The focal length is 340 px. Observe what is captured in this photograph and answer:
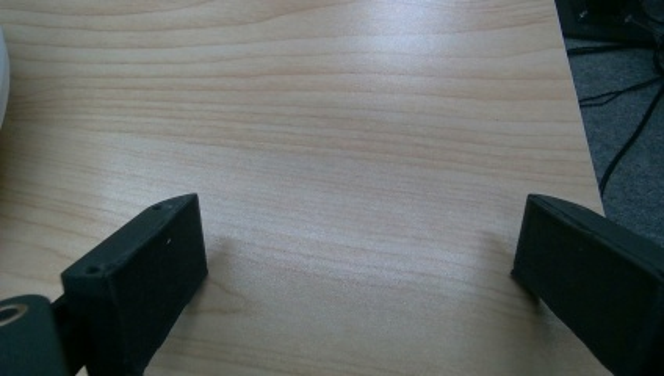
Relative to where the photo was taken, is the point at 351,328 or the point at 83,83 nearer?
the point at 351,328

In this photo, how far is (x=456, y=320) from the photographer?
0.300 ft

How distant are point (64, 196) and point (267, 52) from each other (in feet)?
0.290

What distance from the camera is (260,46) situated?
0.460 ft

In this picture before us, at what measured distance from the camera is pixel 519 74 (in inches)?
5.18

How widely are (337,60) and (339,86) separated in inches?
0.55

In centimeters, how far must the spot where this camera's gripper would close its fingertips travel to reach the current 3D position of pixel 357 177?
1.0

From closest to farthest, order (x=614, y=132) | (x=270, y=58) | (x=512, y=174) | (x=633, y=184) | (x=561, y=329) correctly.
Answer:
(x=561, y=329), (x=512, y=174), (x=270, y=58), (x=633, y=184), (x=614, y=132)

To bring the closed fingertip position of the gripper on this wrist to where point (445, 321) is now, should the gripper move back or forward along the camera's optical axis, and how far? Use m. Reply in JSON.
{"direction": "back", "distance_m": 0.021}

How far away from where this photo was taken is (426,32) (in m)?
0.143

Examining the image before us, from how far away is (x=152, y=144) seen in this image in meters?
0.118

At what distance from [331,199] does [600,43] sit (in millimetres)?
1429

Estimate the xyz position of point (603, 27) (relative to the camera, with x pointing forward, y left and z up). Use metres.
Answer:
(1.086, -0.875, 0.515)

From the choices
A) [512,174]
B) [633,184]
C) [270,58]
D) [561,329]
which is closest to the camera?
[561,329]

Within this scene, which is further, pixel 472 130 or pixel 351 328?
pixel 472 130

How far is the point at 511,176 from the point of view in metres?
0.111

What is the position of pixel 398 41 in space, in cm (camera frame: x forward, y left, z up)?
(14.1, -2.8, 6.0)

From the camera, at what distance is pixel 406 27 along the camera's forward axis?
0.474 feet

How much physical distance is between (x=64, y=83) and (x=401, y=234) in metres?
0.139

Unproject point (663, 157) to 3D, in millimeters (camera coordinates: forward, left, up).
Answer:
(920, -901, 82)

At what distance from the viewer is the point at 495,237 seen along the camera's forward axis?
10.2 cm

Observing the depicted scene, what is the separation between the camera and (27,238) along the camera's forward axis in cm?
10.3

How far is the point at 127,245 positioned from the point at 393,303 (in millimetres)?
67

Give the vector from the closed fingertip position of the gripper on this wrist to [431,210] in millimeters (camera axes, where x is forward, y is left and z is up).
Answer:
(-6, -22, -1)

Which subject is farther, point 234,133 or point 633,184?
point 633,184

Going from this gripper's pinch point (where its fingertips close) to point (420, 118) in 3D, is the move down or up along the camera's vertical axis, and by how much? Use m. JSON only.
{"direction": "up", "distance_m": 0.031}

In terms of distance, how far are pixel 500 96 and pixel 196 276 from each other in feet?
0.391
